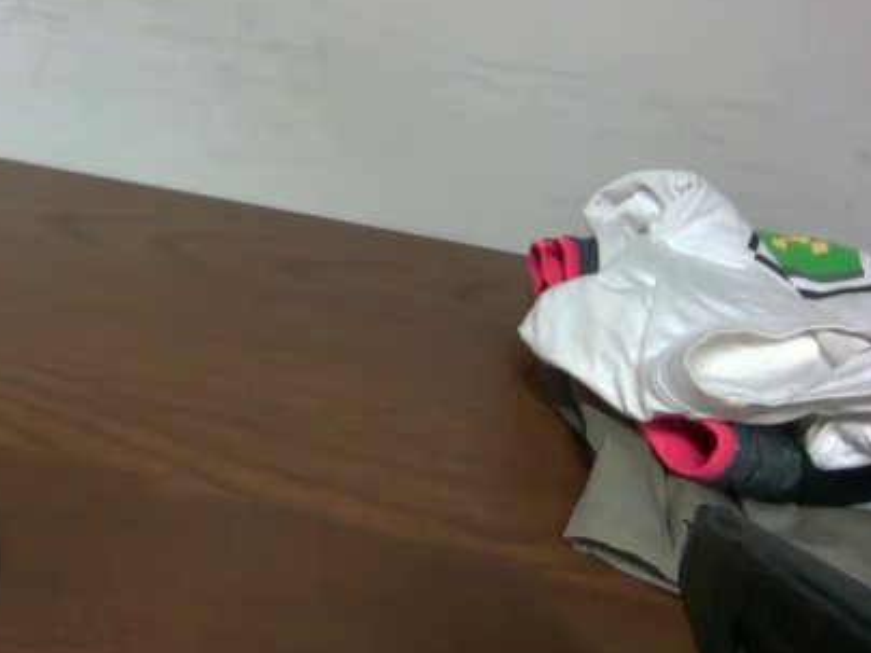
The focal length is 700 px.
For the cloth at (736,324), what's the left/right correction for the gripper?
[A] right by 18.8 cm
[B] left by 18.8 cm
[A] right by 18.8 cm

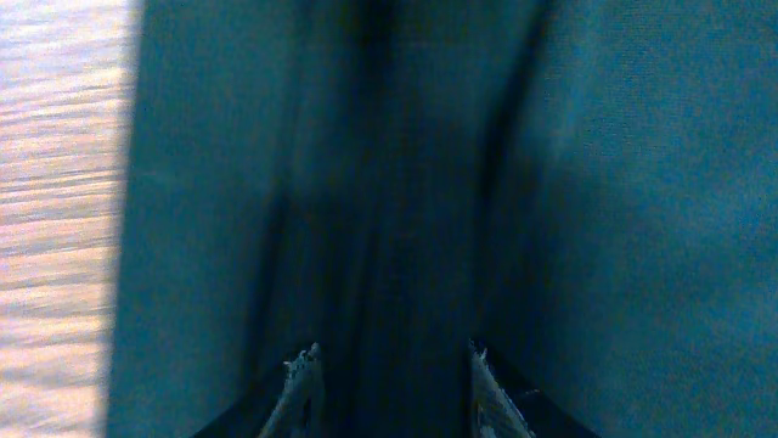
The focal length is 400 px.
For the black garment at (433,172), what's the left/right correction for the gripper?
Right by 1.2 cm.

